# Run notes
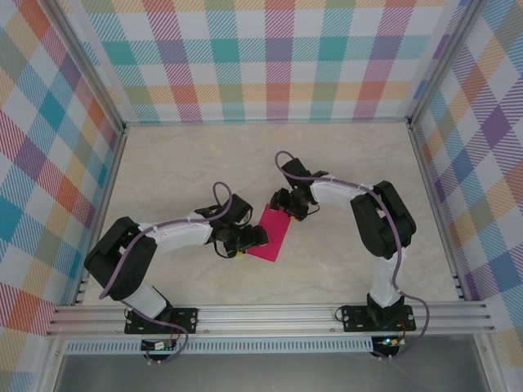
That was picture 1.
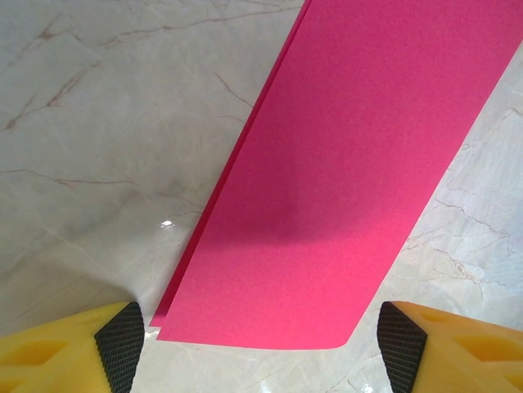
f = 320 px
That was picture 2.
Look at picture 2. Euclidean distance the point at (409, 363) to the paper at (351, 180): 59mm
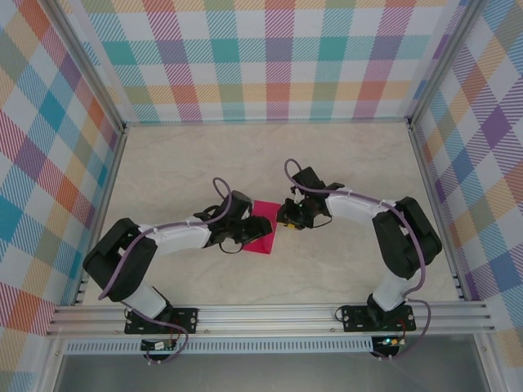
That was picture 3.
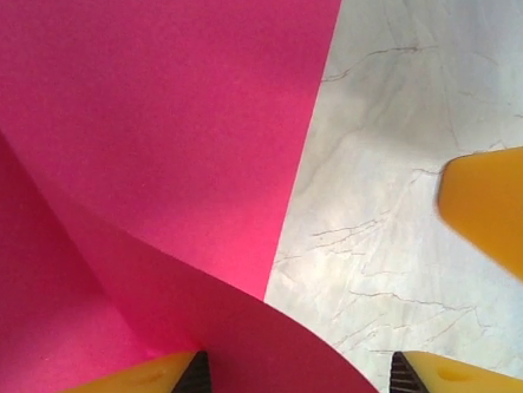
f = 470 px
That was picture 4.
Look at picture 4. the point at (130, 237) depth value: 105mm
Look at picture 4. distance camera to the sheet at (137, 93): 105mm
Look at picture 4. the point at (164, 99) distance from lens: 109mm
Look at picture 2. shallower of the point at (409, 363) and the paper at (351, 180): The point at (409, 363)
